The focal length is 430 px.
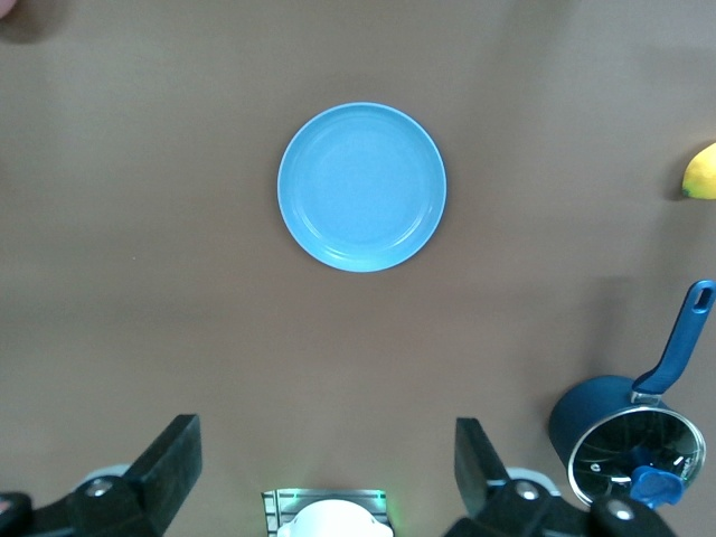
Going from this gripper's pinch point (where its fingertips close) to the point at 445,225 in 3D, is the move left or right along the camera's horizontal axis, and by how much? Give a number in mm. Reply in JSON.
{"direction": "right", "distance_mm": 117}

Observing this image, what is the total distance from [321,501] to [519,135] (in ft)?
1.976

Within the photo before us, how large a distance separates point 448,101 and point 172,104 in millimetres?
321

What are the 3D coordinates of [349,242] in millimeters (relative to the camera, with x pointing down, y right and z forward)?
(-35, -14, 547)

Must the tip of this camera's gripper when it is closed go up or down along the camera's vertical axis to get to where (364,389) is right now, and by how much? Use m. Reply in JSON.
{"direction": "down", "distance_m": 0.112}

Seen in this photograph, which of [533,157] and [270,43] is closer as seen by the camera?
[270,43]

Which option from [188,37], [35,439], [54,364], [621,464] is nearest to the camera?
[188,37]

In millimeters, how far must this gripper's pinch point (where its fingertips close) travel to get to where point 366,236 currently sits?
394

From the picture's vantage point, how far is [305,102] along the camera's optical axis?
50.1 cm

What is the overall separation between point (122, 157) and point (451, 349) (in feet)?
1.607

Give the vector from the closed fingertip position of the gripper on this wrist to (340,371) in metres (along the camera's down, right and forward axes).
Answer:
(0.084, -0.018, 0.449)

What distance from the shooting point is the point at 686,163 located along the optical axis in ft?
1.689

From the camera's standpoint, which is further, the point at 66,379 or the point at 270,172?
the point at 66,379

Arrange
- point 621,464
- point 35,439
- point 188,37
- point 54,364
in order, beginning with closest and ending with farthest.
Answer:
point 188,37 → point 621,464 → point 54,364 → point 35,439

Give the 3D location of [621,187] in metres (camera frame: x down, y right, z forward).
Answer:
(-0.101, 0.319, 0.525)

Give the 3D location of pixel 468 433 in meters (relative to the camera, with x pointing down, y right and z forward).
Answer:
(0.051, 0.033, 0.133)

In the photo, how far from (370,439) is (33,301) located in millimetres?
513

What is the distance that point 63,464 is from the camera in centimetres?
67.4

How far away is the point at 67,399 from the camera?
2.086 ft

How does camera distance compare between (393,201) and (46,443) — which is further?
(46,443)

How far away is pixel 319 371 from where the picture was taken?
2.014 ft

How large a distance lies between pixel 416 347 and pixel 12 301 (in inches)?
21.94

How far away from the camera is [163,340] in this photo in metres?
0.602

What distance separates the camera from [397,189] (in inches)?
20.69

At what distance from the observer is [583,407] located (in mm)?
577

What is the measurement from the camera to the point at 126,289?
0.578 meters

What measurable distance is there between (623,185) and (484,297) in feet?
0.706
